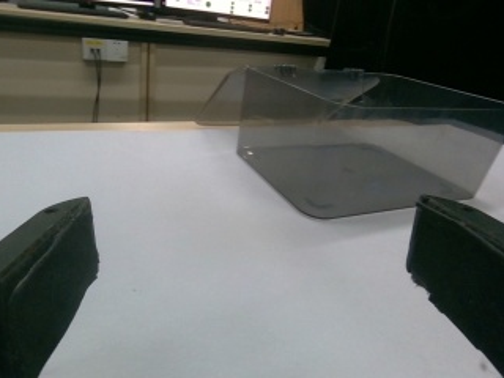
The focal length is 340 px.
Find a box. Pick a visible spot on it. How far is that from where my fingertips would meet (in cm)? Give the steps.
Where the fingertips would meet: pixel (249, 208), depth ≈ 11.2 cm
Box: pixel (370, 148), depth ≈ 26.6 cm
Ahead = object depth - fingertip depth = 26.6 - 11.2 = 15.4 cm
Right of the fingertips ≈ 11.0 cm
Down from the fingertips ≈ -3.8 cm
Total distance = sqrt(ahead^2 + right^2 + down^2) = sqrt(15.4^2 + 11.0^2 + (-3.8)^2) = 19.3 cm
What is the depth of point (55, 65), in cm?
128.9
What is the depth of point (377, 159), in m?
0.28
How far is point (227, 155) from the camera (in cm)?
38.9
